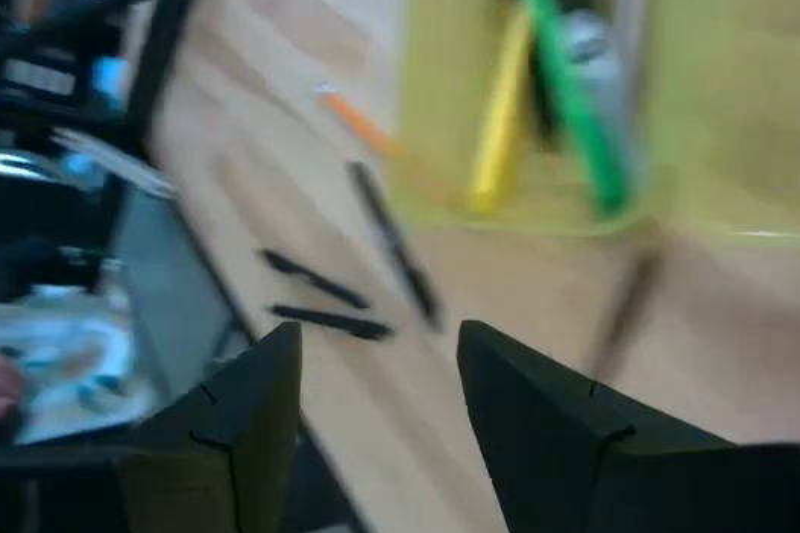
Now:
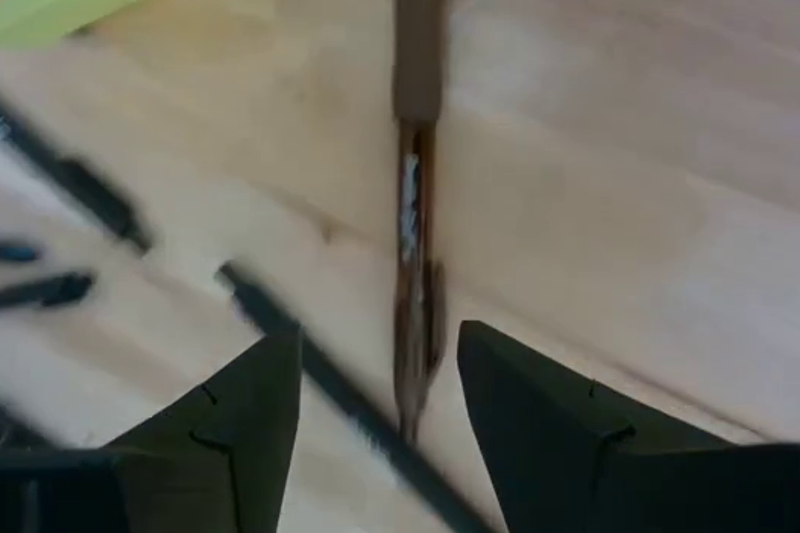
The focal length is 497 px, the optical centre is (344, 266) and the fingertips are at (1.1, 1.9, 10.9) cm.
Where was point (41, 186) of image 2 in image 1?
[391, 274]
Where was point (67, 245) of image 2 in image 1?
[387, 309]
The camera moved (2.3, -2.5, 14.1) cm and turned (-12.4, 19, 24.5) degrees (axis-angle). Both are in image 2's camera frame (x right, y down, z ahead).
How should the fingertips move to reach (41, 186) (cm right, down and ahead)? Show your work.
Same point in image 1: (391, 274)
Lens distortion: small
With the camera's turn undone = (391, 274) rotated by (12.4, -19, -24.5) degrees = (203, 181)
Disparity in x = 203 - 41 = 162 px
Pixels from centre = 203 - 344 = -141 px
Depth = (focal length · move right - pixels from centre · move ahead) / disparity = (497 · 2.3 - (-141) · 14.1) / 162 = (1143.1 - (-1988.1)) / 162 = 3131.2 / 162 = 19.3 cm
Right of the camera ≈ -11.9 cm
Down from the camera ≈ -3.2 cm
Offset = (right, down, depth) - fingertips = (-11.9, -3.2, 19.3) - (1.1, 1.9, 10.9) = (-13.0, -5.1, 8.4) cm
Would the fingertips close on that exact spot? no
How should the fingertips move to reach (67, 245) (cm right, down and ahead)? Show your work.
Same point in image 1: (387, 309)
Lens distortion: small
With the camera's turn undone = (387, 309) rotated by (12.4, -19, -24.5) degrees = (215, 217)
Disparity in x = 215 - 67 = 148 px
Pixels from centre = 215 - 344 = -129 px
Depth = (focal length · move right - pixels from centre · move ahead) / disparity = (497 · 2.3 - (-129) · 14.1) / 148 = (1143.1 - (-1818.9)) / 148 = 2962 / 148 = 20.0 cm
Right of the camera ≈ -11.3 cm
Down from the camera ≈ -0.9 cm
Offset = (right, down, depth) - fingertips = (-11.3, -0.9, 20.0) - (1.1, 1.9, 10.9) = (-12.4, -2.8, 9.1) cm
Would the fingertips close on that exact spot? no
